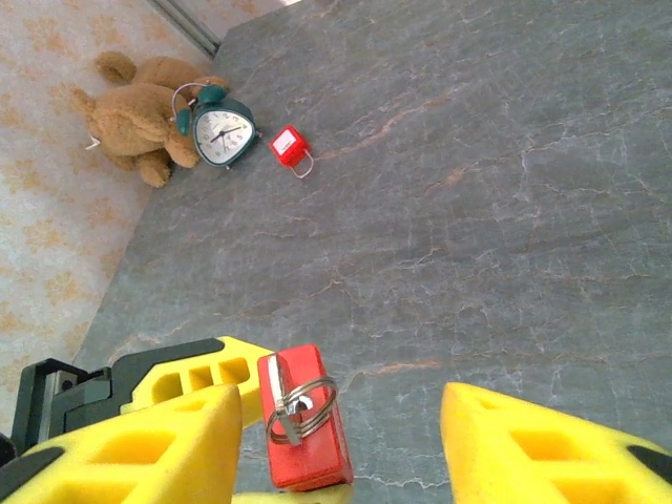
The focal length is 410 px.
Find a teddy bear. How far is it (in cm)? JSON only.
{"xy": [131, 126], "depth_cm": 59.1}
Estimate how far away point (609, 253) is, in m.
0.282
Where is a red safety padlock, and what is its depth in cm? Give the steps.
Position in the image: (309, 457)
Edge pixels: (265, 425), (339, 412)
Size in pixels = sqrt((339 - 265)^2 + (425 - 412)^2) = 75 px
Real size: about 2.2 cm
Distance from the camera = focal length * real size / size in pixels = 410 * 2.2 / 75 = 12.0 cm
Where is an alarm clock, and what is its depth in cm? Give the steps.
Position in the image: (223, 126)
Edge pixels: (193, 137), (232, 99)
Size in pixels = sqrt((232 - 193)^2 + (137 - 99)^2) = 54 px
Real size: about 7.2 cm
Distance from the camera = focal length * real size / size in pixels = 410 * 7.2 / 54 = 54.7 cm
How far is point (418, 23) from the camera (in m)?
0.487
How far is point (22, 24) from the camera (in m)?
0.605
